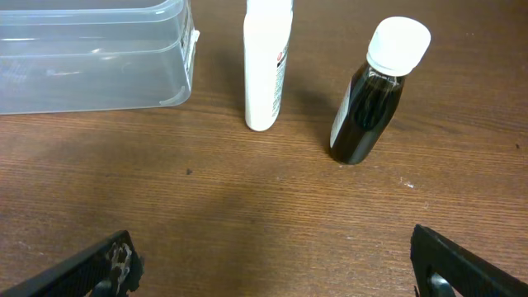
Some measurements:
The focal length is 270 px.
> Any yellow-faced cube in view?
Nope.
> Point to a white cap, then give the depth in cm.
(399, 45), 14.9 cm
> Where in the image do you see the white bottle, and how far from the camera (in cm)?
(268, 62), 18.4 cm
